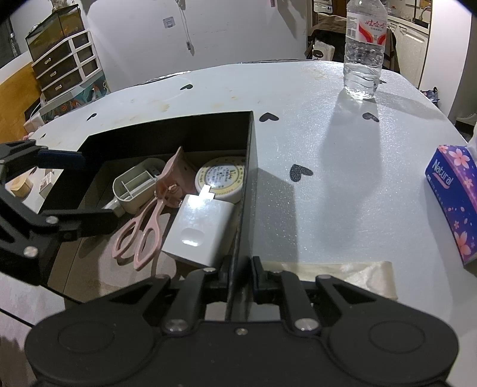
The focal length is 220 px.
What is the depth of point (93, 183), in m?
0.22
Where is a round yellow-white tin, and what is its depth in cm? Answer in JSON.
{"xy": [221, 179], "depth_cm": 20.2}
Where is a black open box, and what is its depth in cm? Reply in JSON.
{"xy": [167, 123], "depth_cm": 19.4}
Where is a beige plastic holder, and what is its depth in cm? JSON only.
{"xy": [134, 185], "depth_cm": 21.7}
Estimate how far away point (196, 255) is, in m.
0.15
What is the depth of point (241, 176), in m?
0.20
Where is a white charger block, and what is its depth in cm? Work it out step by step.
Pixel: (200, 226)
Opposite edges: (188, 263), (218, 199)
Size in pixels = sqrt((218 - 188)^2 + (263 - 199)^2) = 71 px
Actual size ≈ 5.2 cm
Depth = focal length * actual size / size in pixels = 220 * 5.2 / 71 = 16.1 cm
